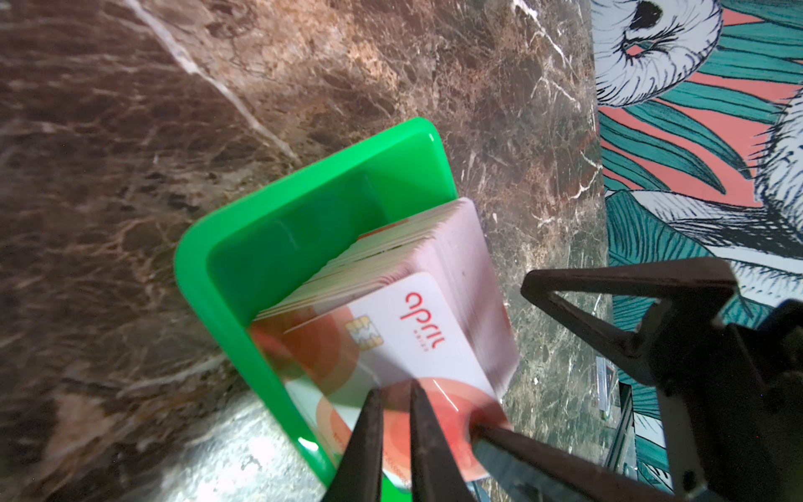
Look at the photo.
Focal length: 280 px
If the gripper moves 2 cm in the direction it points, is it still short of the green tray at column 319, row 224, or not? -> yes
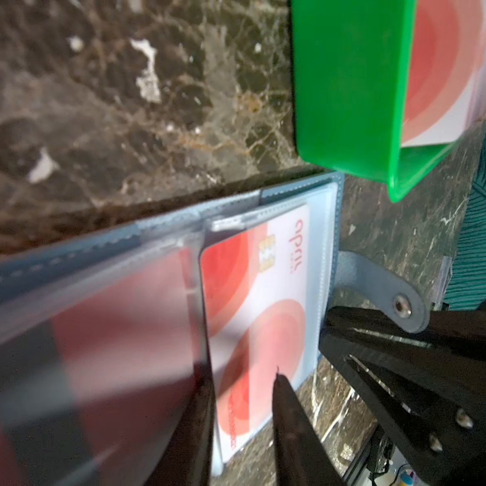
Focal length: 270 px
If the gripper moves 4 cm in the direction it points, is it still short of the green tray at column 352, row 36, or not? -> no
